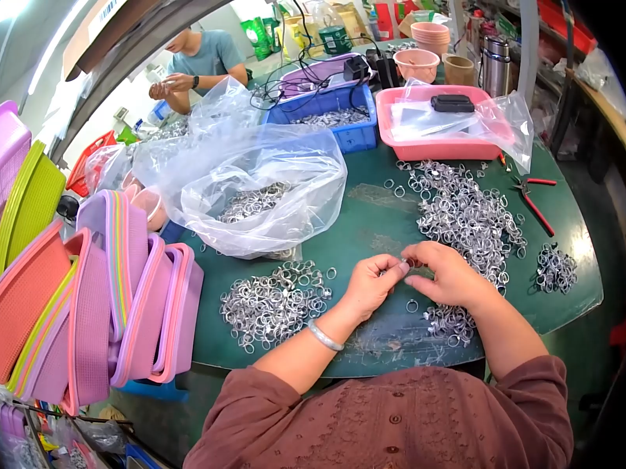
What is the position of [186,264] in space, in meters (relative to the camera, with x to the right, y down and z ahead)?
(-0.250, 0.060, 0.426)

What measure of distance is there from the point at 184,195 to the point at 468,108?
2.094ft

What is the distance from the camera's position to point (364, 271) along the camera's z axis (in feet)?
1.071

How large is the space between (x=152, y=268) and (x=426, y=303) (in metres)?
0.458

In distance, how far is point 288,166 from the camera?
0.427 metres

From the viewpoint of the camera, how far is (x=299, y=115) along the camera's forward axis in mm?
631

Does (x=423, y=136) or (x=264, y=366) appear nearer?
(x=264, y=366)

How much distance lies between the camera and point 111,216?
0.275 meters

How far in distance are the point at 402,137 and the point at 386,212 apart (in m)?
0.159

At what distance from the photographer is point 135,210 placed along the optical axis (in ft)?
1.098

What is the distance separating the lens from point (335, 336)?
0.313m

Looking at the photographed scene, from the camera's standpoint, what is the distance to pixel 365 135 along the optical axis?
489 millimetres

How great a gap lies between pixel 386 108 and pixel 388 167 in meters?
0.156

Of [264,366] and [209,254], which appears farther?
[209,254]

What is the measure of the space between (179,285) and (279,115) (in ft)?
1.760

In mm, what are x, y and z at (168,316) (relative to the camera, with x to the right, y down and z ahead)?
(-263, 155, 368)

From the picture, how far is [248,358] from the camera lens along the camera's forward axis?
0.389m

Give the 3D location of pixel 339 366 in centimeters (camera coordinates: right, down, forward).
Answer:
(4.8, 21.0, 34.1)

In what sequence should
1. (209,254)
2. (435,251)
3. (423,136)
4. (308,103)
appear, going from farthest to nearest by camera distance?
(308,103) → (209,254) → (423,136) → (435,251)

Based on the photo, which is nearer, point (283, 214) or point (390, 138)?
point (283, 214)

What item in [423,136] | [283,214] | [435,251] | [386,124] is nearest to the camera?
[435,251]

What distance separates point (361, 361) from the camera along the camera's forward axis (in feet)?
1.103

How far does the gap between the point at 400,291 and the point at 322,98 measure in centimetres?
52.9
